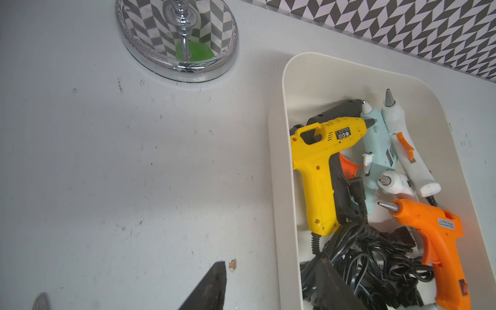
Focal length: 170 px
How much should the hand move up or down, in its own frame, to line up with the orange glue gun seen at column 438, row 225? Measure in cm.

down by 7

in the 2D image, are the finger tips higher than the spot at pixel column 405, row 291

Yes.

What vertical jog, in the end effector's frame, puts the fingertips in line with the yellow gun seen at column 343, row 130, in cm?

up by 2

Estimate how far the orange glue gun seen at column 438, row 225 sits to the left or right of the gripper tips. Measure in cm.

right by 21

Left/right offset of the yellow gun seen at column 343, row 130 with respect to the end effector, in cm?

right by 11

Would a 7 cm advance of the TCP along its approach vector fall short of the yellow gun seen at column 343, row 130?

Yes.

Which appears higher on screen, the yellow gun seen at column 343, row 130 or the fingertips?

The yellow gun seen at column 343, row 130.

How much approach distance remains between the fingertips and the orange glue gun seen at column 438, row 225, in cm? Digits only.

8

